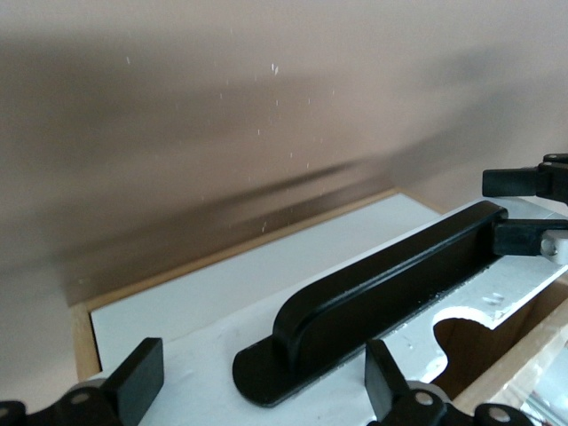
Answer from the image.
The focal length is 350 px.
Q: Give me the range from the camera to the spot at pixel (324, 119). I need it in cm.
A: about 30.8 centimeters
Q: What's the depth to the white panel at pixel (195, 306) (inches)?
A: about 10.6 inches
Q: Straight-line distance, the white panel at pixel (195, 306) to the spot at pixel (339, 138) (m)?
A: about 0.200 meters
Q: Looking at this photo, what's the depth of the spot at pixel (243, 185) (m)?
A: about 0.292 meters
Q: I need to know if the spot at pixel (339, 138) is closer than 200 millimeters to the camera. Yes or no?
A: no
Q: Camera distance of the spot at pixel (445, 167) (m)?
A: about 0.474 meters
